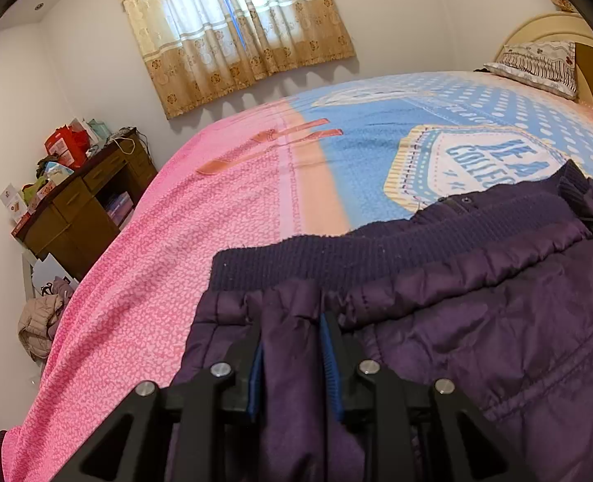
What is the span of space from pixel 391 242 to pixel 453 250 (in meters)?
0.04

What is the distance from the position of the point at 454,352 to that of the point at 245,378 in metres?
0.10

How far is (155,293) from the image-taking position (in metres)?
0.22

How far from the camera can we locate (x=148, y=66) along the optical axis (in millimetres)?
1221

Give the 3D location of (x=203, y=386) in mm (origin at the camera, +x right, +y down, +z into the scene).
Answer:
(-28, 43, 64)

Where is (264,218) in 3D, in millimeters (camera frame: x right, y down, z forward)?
(-34, -24, 269)

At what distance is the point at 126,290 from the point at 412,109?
64.0 cm

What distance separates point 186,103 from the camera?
1.50 m

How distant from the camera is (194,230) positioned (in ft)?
0.94

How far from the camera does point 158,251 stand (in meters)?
0.27

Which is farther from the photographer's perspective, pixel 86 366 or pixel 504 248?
pixel 86 366

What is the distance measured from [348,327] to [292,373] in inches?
1.71

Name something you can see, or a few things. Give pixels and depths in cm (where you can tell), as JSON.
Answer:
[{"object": "curtained window", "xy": [237, 31]}, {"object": "dark purple padded jacket", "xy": [484, 307], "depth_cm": 10.3}, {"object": "cluttered wooden desk", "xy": [81, 208], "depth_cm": 99.4}, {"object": "bed", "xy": [217, 224], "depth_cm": 28.4}]

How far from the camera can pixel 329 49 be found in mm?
1347

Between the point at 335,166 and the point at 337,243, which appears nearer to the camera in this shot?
the point at 337,243

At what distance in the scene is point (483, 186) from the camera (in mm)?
211

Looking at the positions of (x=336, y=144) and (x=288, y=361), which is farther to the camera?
(x=336, y=144)

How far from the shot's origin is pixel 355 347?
8.9 centimetres
